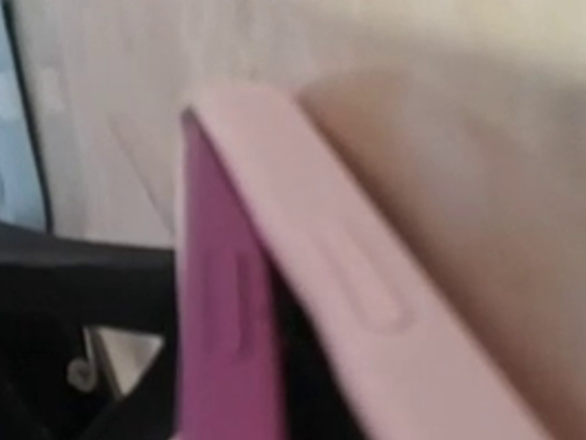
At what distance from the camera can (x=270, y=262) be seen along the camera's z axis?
0.334 feet

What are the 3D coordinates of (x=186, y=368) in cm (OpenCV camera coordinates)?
(-0.8, 1.1, 8.5)

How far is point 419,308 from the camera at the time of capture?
0.092m

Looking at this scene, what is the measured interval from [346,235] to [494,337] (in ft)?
0.053

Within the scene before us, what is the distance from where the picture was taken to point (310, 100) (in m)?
0.134

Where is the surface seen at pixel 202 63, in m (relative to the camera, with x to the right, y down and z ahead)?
(-0.014, -0.024, 0.175)

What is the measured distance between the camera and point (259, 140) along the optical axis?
120mm

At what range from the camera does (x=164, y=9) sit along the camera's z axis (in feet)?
0.637

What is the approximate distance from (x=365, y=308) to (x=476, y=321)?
15 mm

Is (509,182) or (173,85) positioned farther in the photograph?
(173,85)

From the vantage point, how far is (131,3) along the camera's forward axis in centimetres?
21.8

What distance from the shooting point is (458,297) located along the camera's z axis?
0.342 feet

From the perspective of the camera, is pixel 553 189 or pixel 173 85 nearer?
pixel 553 189

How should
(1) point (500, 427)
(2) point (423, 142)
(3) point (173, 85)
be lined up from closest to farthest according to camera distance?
(1) point (500, 427) → (2) point (423, 142) → (3) point (173, 85)

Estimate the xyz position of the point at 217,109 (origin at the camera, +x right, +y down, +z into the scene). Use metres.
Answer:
(-0.009, -0.013, 0.128)

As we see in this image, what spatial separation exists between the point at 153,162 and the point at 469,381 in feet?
0.454

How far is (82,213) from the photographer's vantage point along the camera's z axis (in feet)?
0.987

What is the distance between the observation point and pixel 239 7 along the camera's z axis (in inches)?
6.11

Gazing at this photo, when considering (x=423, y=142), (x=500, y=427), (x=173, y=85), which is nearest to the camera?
(x=500, y=427)

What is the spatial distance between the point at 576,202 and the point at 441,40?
2.4 cm

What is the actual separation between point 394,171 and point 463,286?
1.7 cm
